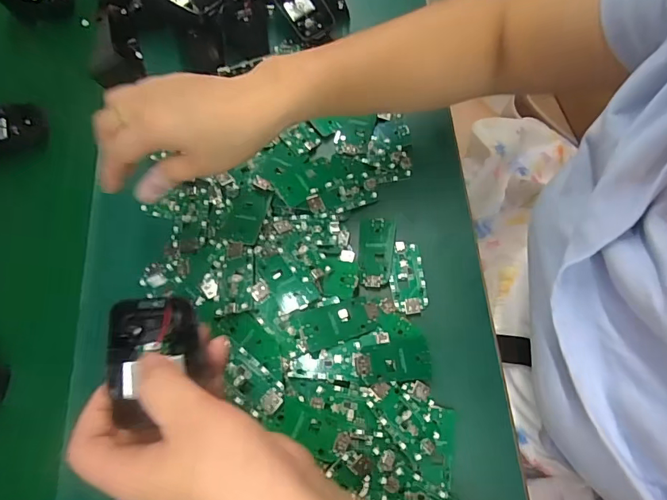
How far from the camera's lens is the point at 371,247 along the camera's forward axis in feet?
1.290

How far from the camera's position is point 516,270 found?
0.376 meters

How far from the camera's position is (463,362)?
0.362m

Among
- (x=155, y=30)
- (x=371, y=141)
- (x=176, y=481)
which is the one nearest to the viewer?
(x=176, y=481)

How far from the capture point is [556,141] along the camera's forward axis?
0.566 m

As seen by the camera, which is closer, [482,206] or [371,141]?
[371,141]

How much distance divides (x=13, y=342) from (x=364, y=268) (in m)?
0.339

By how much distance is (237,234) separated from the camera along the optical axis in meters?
0.388

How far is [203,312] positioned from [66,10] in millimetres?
429

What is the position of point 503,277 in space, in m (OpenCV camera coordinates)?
(0.151, 0.025, 0.381)

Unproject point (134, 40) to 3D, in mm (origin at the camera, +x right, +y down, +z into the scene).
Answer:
(-212, -225, 502)

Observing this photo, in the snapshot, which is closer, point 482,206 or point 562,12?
point 562,12

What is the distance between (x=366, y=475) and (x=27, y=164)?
43.7 cm

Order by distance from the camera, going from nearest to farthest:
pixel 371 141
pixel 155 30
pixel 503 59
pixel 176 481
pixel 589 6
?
pixel 176 481 → pixel 589 6 → pixel 503 59 → pixel 371 141 → pixel 155 30

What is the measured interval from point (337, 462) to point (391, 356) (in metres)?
0.085

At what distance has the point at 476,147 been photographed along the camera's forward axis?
0.576m

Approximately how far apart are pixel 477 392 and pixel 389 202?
182mm

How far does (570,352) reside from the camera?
8.75 inches

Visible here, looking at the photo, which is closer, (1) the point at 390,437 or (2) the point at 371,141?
(1) the point at 390,437

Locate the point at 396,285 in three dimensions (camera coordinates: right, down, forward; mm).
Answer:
(55, 31, 382)

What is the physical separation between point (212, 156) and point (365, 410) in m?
0.214

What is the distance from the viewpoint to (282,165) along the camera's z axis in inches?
16.56

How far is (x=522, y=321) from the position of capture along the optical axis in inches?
14.12
